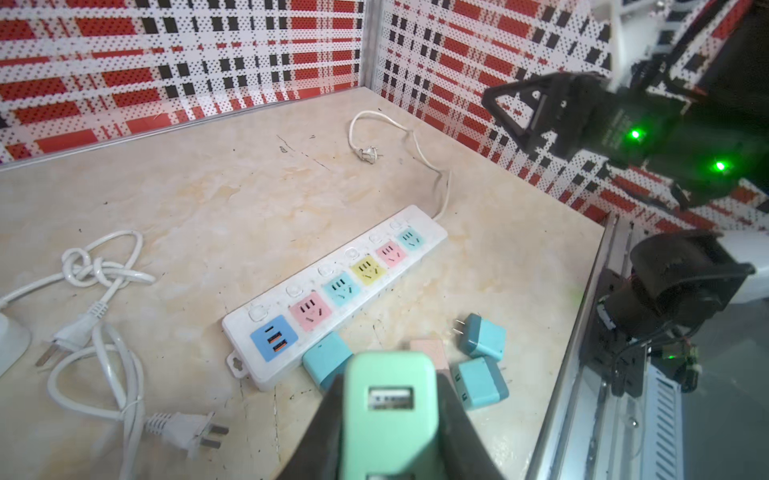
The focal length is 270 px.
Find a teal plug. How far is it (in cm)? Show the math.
Position in the image: (391, 385)
Edge pixels: (343, 415), (438, 415)
Size in pixels = 438 - 343 = 95 px
True size ≈ 2.5 cm
Distance = focal length × true size / size in pixels = 270 × 2.5 / 95 = 7.1 cm
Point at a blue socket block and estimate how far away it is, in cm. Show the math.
Position in the image: (273, 337)
Edge pixels: (264, 324), (283, 351)
Size in pixels = √((283 - 264)² + (351 - 324)²) = 33 px
True size ≈ 3.2 cm
Distance = focal length × true size / size in pixels = 270 × 3.2 / 33 = 26.2 cm
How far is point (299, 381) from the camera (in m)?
0.273
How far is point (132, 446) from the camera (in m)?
0.192
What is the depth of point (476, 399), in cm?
27.0
